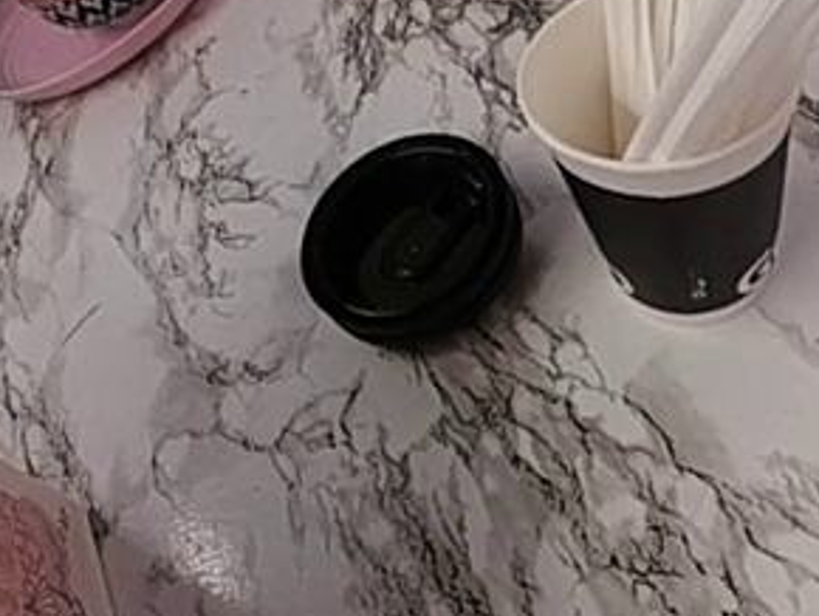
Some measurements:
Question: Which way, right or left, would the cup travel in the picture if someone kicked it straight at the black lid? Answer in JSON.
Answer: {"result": "left"}

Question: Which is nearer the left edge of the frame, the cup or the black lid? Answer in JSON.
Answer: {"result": "the black lid"}

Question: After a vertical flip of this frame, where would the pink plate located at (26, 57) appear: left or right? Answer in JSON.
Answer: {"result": "left"}

